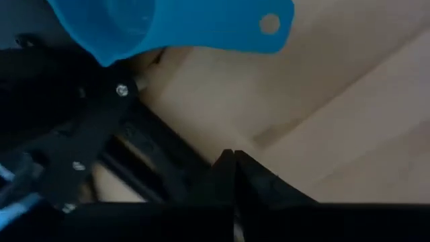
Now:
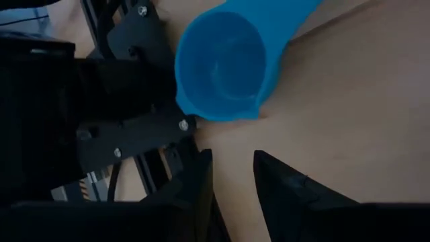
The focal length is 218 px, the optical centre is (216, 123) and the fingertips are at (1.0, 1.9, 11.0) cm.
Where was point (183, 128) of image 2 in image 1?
[122, 93]
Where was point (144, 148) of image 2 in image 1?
[101, 143]
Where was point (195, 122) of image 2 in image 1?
[135, 82]
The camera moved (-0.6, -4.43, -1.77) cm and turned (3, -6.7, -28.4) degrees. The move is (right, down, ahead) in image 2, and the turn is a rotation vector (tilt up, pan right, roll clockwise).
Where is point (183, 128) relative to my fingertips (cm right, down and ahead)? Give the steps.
Same point in image 1: (122, 93)
Lens distortion: small
Corrected for the turn = (122, 93) rotated by (-3, 6.7, 28.4) degrees = (172, 72)
Parallax in y = 72 - 128 = -56 px
Pixels from centre = 72 - 123 = -51 px
Depth = (focal length * move down - pixels from centre * move ahead) / parallax = (218 * (-4.43) - (-51) * (-1.77)) / (-56) = (-965.74 - 90.27) / (-56) = -1056.01 / (-56) = 18.9 cm
Right of the camera = (x - centre x) * depth / focal length = (183 - 216) * 18.9 / 218 = -2.9 cm
Down from the camera = (y - centre y) * depth / focal length = (128 - 123) * 18.9 / 218 = 0.4 cm
Offset = (right, down, depth) - fingertips = (-2.9, 0.4, 18.9) - (1.0, 1.9, 11.0) = (-3.9, -1.5, 7.9) cm
Is that point where the fingertips would close? no
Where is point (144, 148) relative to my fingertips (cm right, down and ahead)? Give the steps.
Same point in image 1: (101, 143)
Lens distortion: small
Corrected for the turn = (101, 143) rotated by (-3, 6.7, 28.4) degrees = (132, 105)
Parallax in y = 105 - 148 = -43 px
Pixels from centre = 105 - 123 = -18 px
Depth = (focal length * move down - pixels from centre * move ahead) / parallax = (218 * (-4.43) - (-18) * (-1.77)) / (-43) = (-965.74 - 31.86) / (-43) = -997.6 / (-43) = 23.2 cm
Right of the camera = (x - centre x) * depth / focal length = (144 - 216) * 23.2 / 218 = -7.7 cm
Down from the camera = (y - centre y) * depth / focal length = (148 - 123) * 23.2 / 218 = 2.7 cm
Offset = (right, down, depth) - fingertips = (-7.7, 2.7, 23.2) - (1.0, 1.9, 11.0) = (-8.7, 0.8, 12.2) cm
Is that point where the fingertips would close? no
